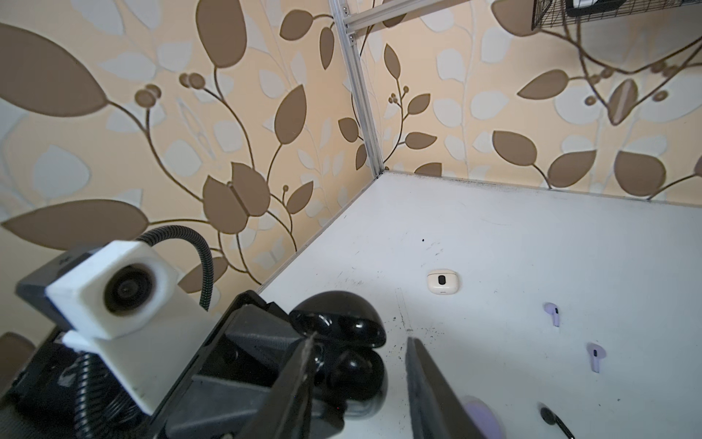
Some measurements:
Would the lilac earbuds at (552, 312) survive a crop that discards everything to the left of the gripper?
yes
If the next step is backing off from the black earbud at (550, 418), which way, left or right in the camera image, should the gripper head?
left
